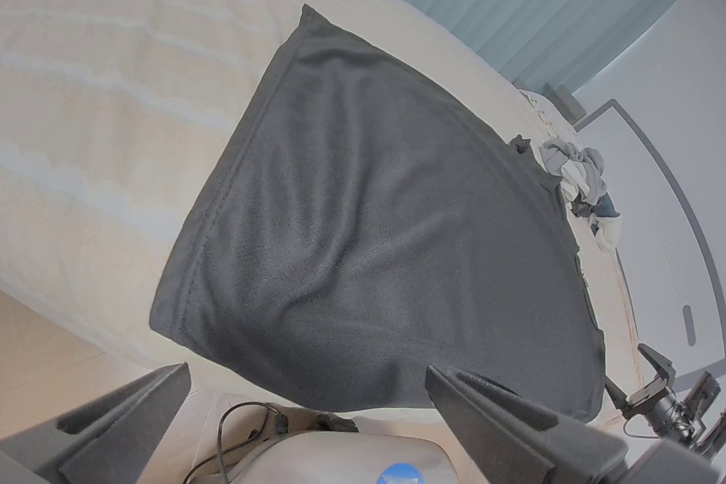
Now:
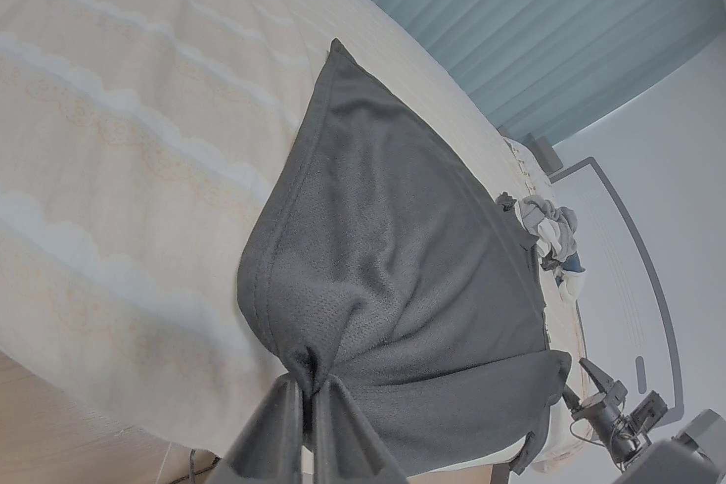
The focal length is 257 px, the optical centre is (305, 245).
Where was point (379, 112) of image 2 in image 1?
[355, 60]
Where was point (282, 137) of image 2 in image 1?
[249, 86]
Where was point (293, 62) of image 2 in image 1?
[261, 30]
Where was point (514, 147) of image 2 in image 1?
[531, 98]
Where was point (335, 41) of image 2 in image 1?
[305, 7]
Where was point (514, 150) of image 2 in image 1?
[532, 101]
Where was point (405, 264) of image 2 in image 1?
[385, 183]
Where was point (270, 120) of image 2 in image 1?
[237, 75]
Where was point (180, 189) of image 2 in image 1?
[155, 132]
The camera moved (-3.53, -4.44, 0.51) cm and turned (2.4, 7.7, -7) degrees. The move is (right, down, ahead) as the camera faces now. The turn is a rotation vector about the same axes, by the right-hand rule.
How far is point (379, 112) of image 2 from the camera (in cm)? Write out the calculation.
Same point in image 1: (355, 60)
Lens distortion: too large to triangulate
Depth by eye ≈ 25.7 cm
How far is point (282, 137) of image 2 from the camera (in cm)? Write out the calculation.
Same point in image 1: (249, 86)
Lens distortion: too large to triangulate
Depth by eye ≈ 16.6 cm
